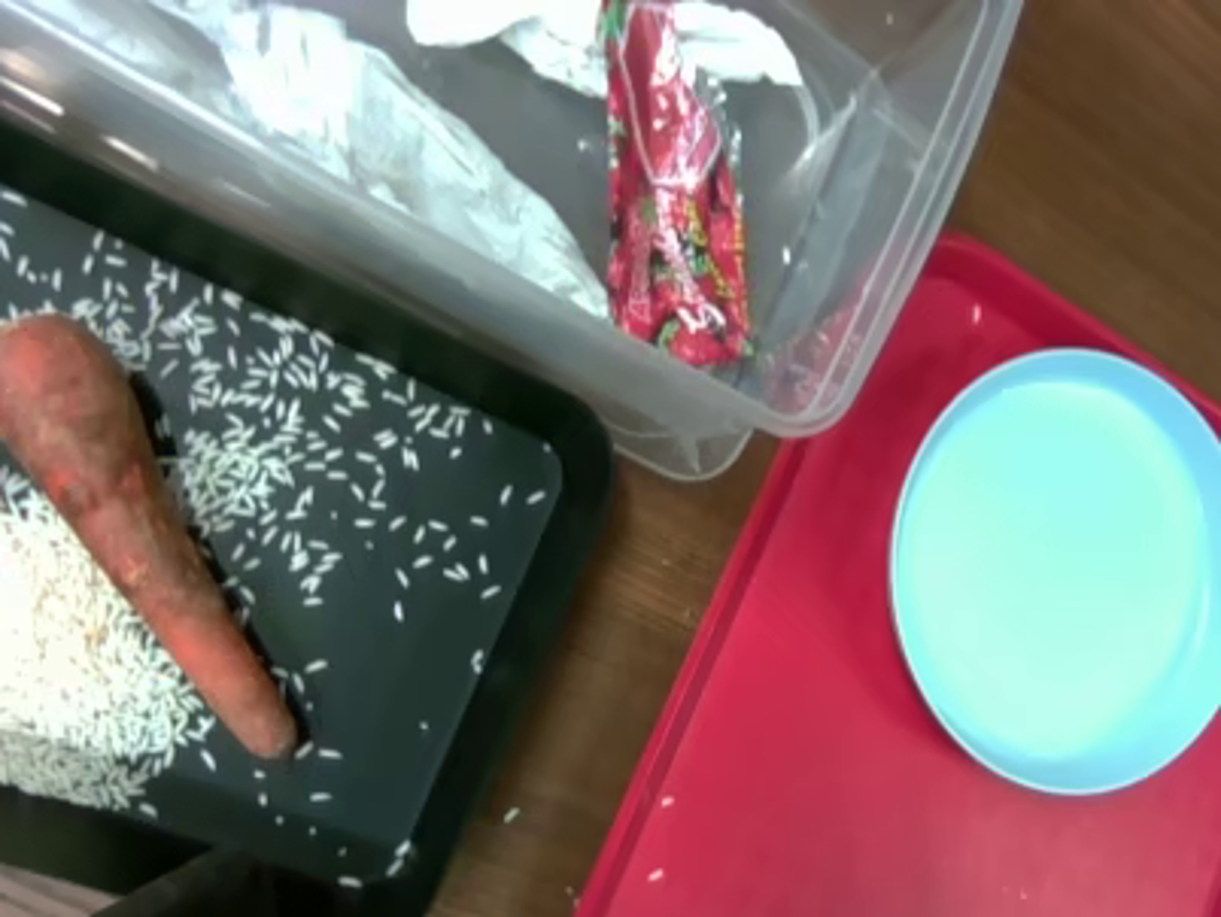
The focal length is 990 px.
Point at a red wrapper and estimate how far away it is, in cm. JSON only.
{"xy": [669, 198], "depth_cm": 35.3}
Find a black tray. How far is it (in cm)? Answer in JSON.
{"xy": [487, 487], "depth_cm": 34.5}
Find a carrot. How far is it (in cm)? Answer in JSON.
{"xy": [138, 532], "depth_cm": 28.6}
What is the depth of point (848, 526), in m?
0.395
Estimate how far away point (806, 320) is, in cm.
36.3
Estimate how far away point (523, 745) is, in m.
0.350
